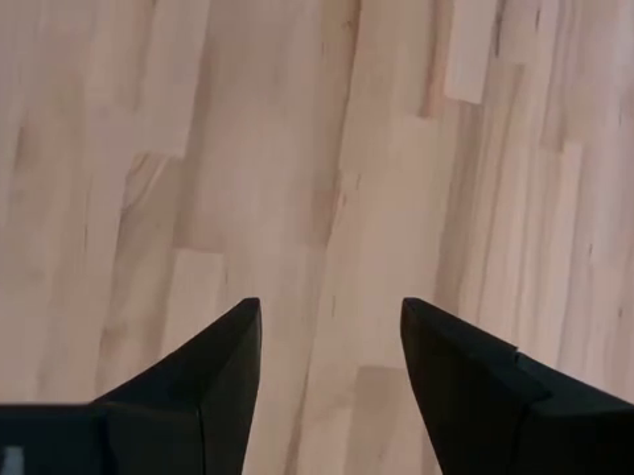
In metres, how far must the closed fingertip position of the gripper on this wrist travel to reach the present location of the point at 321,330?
0.29

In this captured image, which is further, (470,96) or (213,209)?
(470,96)

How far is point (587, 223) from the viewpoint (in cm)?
45.6

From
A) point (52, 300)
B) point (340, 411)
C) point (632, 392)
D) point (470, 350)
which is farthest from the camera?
point (632, 392)

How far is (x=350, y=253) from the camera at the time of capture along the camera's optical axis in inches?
15.90

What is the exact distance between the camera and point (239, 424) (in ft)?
0.26

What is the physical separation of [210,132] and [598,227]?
0.41 meters

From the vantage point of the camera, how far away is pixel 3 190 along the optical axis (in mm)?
344

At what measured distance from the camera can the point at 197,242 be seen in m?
0.38

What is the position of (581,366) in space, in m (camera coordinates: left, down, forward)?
(-0.274, 0.134, 0.453)

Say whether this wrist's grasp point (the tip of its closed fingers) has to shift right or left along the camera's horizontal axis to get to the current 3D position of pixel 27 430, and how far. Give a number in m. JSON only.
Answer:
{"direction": "left", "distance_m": 0.029}

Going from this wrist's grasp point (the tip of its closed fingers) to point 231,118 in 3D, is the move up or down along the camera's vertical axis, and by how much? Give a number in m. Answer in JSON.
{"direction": "up", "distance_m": 0.127}

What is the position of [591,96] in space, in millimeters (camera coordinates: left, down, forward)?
(-286, -147, 460)

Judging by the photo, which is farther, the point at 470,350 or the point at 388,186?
the point at 388,186

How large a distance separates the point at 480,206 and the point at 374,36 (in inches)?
7.68

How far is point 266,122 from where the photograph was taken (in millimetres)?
390

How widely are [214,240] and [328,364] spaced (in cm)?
15.5

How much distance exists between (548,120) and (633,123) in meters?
0.10

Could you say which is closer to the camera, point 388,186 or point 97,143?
point 97,143

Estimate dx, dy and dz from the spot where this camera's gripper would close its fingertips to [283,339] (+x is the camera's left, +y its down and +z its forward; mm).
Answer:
(37, 74, 280)

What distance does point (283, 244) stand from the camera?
391mm

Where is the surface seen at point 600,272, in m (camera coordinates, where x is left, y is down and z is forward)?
(-0.296, 0.037, 0.459)

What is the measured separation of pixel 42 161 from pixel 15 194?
36mm

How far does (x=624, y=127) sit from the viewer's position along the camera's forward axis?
467 millimetres

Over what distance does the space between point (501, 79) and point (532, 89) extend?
0.119 feet

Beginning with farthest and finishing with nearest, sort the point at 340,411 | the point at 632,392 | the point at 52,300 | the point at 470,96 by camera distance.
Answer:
the point at 632,392, the point at 470,96, the point at 340,411, the point at 52,300

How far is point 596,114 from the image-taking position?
46.1 cm
